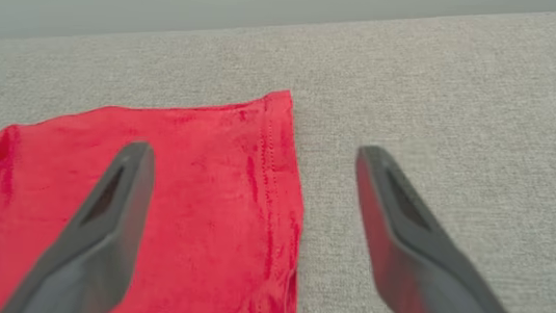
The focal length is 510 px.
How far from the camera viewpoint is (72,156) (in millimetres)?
285

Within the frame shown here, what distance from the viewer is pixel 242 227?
24.7 cm

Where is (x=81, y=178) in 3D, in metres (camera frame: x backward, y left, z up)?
(-0.273, 0.107, -0.012)

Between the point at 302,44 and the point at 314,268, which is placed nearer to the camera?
the point at 314,268

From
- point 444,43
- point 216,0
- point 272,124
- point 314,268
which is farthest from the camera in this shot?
point 216,0

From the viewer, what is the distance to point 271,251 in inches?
9.23

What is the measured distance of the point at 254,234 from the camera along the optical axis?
24.4cm

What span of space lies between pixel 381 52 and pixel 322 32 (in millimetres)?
62

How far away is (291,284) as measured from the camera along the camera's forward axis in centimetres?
22.6

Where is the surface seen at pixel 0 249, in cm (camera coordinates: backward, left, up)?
(-24.3, 13.6, -4.6)

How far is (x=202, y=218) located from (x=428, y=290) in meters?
0.184

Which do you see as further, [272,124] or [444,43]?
[444,43]

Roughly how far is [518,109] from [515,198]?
0.241 feet

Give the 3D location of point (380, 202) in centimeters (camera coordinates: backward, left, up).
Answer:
(-9.3, -1.8, -0.8)

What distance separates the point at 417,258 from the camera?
0.269ft

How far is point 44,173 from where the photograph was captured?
27.6 cm

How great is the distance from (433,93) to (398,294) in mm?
257

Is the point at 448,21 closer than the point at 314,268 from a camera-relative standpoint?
No

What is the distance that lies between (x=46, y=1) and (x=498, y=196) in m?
0.618

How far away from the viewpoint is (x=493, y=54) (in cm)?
35.8

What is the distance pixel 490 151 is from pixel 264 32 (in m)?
0.205

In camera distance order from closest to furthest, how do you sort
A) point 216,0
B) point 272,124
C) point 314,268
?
point 314,268 < point 272,124 < point 216,0

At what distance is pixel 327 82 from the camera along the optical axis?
0.340 metres
